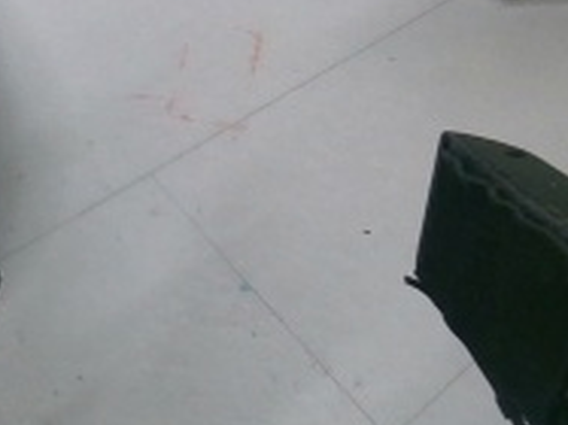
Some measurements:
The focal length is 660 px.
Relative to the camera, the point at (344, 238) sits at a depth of 7.4 in.
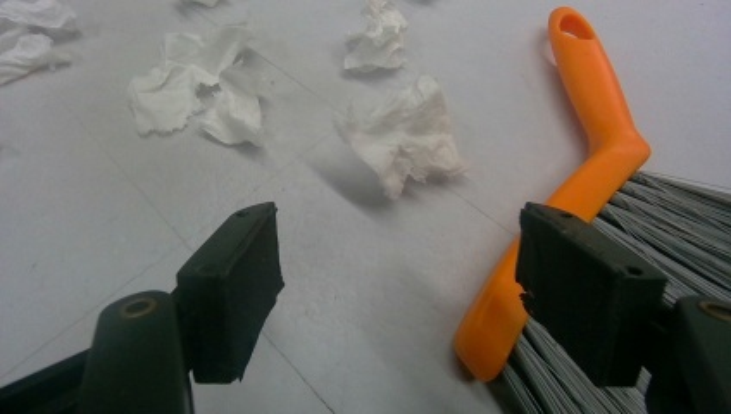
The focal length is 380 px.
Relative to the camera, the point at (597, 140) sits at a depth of 6.4 in.
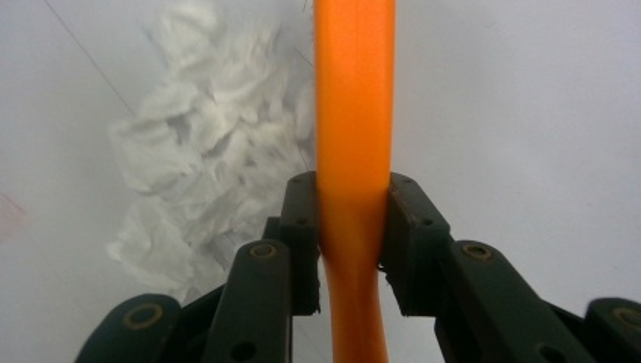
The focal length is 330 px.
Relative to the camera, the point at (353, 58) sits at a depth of 3.4 in.
